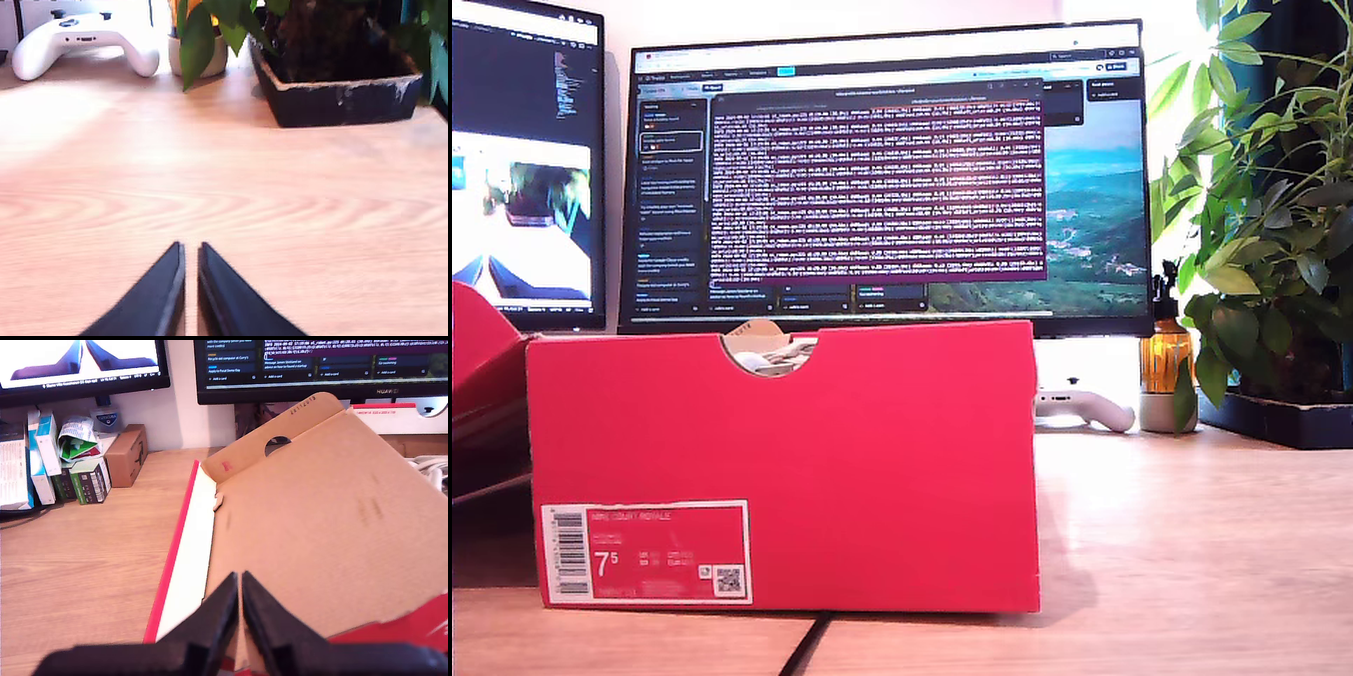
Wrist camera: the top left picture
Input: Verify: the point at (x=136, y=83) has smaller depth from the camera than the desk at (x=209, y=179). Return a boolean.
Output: false
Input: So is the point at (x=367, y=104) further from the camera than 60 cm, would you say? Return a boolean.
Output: false
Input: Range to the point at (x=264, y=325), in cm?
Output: Approximately 9.1 cm.
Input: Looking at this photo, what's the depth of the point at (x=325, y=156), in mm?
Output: I'd say 427 mm.
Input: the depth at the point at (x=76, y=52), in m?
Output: About 0.622 m.
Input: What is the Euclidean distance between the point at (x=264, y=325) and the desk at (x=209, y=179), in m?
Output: I'd say 0.309 m.
